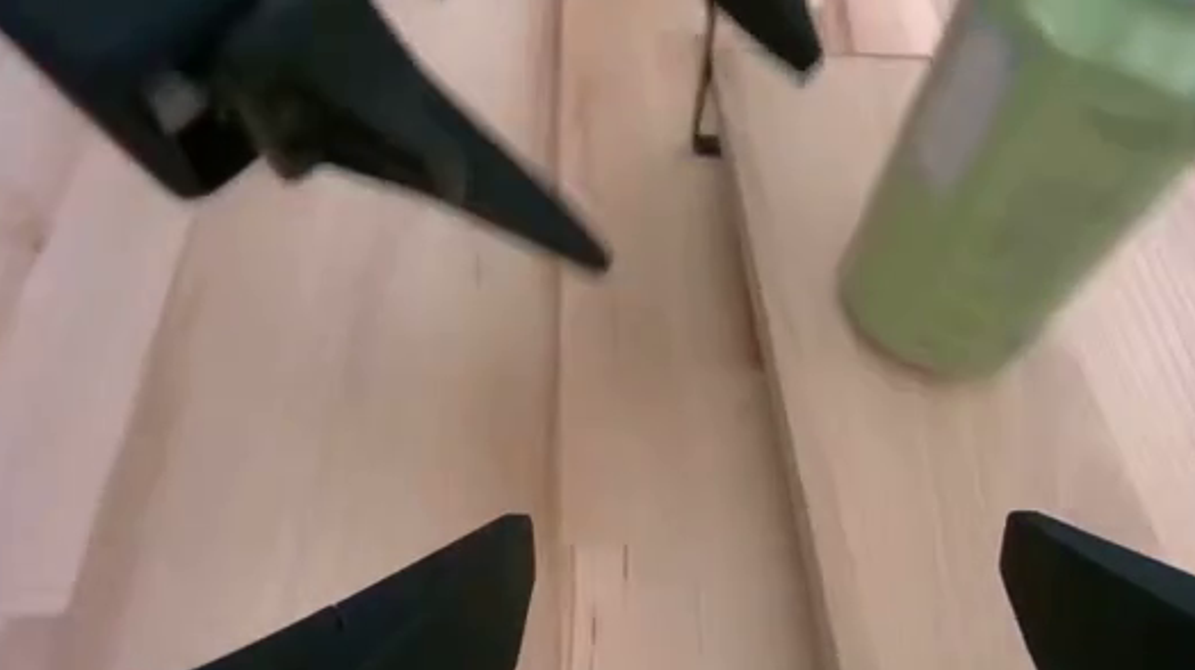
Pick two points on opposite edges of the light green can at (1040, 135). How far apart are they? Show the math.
Actual size ≈ 6.1 cm
Opposite edges: (942, 43), (1133, 223)
Apparent size = √((1133 - 942)² + (223 - 43)²) = 262 px
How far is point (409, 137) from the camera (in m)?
0.146
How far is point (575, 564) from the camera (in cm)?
23.4
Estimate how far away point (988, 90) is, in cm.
16.3
